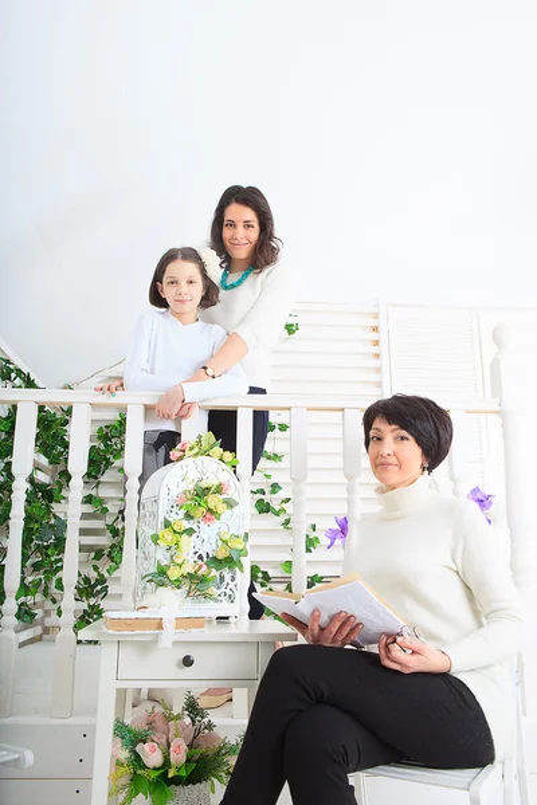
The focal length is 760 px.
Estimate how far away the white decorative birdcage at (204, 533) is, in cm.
171.1
